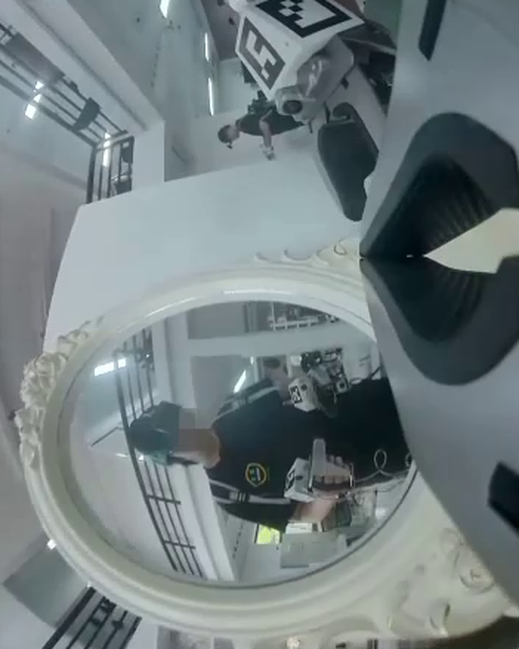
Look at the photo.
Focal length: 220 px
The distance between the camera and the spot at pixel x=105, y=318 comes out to 0.43 meters.
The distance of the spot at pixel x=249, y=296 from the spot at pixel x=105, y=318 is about 0.31 meters.
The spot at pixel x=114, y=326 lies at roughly 0.43 meters from the camera.
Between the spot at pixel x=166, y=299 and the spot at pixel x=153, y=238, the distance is 0.46 meters.
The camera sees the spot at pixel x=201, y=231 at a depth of 0.75 meters.
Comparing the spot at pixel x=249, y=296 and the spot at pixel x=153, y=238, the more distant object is the spot at pixel x=153, y=238.
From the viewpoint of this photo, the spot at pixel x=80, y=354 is 0.39 meters away.
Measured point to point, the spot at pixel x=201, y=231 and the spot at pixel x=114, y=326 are 0.48 meters apart.
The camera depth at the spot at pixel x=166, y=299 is 0.47 meters.
